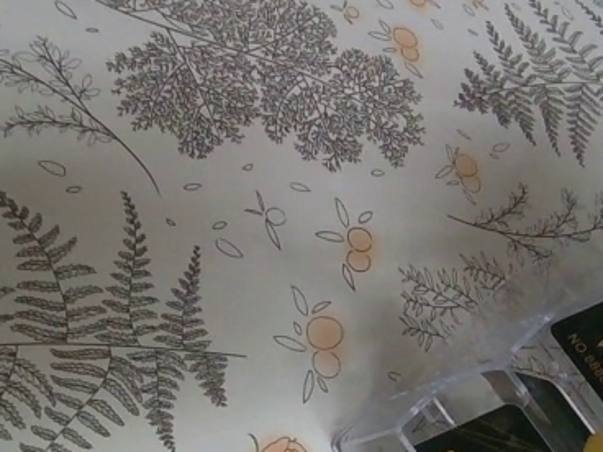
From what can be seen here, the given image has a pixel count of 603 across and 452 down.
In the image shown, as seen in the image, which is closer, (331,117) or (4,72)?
(4,72)

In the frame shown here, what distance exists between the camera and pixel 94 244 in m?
0.188

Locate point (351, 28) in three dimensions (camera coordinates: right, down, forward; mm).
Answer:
(20, -79, 260)

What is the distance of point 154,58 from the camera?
0.219m

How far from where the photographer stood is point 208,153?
0.214m

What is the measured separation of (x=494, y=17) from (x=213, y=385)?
212 millimetres

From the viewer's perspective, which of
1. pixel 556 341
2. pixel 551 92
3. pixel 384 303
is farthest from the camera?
pixel 551 92

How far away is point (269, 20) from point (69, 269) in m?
0.124

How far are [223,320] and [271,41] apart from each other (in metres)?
0.109

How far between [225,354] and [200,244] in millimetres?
35

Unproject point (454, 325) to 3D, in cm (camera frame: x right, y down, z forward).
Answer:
(5.4, 3.5, 22.9)

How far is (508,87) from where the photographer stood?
283 mm

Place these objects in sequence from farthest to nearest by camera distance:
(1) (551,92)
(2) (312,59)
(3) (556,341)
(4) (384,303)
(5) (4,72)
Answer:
1. (1) (551,92)
2. (2) (312,59)
3. (4) (384,303)
4. (5) (4,72)
5. (3) (556,341)

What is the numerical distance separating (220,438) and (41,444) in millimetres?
49

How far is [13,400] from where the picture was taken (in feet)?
0.540

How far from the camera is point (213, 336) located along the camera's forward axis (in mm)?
193

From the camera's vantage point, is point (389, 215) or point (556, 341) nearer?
point (556, 341)

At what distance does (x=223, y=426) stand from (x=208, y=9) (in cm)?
14.9

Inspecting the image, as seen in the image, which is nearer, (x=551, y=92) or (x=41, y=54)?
(x=41, y=54)

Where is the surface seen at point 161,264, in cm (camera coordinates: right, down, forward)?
(-4.3, 1.2, 19.4)

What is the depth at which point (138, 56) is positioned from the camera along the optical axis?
21.7 centimetres

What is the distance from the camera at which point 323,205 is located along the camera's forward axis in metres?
0.224

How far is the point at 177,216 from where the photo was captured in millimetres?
201
